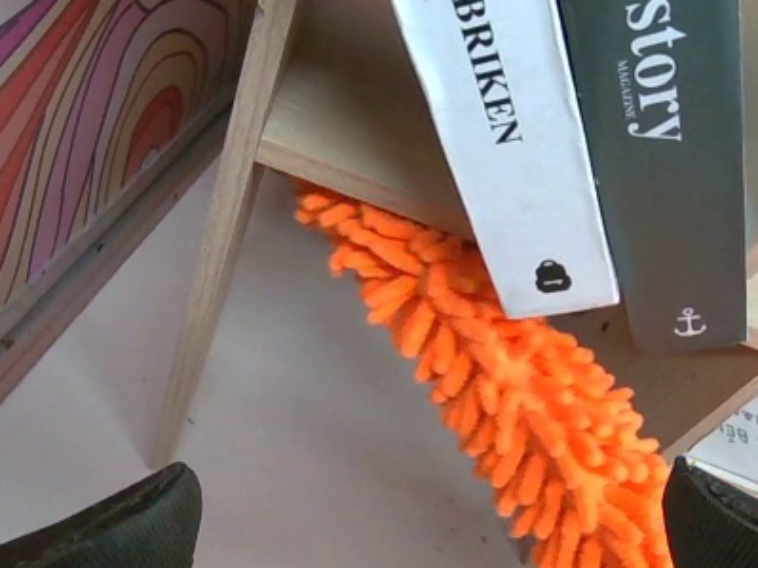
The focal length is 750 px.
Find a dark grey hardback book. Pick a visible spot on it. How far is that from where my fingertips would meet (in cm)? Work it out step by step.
Where the fingertips would meet: at (430, 480), depth ≈ 14.9 cm
Dark grey hardback book: at (648, 2), depth ≈ 17.0 cm
Ahead = object depth − fingertip depth = 17.0 − 14.9 = 2.1 cm
Right of the fingertips ≈ 5.0 cm
Down from the fingertips ≈ -10.7 cm
Total distance = √(ahead² + right² + down²) = √(2.1² + 5.0² + (-10.7)²) = 12.0 cm
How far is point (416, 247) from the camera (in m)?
0.282
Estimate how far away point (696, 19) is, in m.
0.173
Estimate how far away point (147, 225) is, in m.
0.551
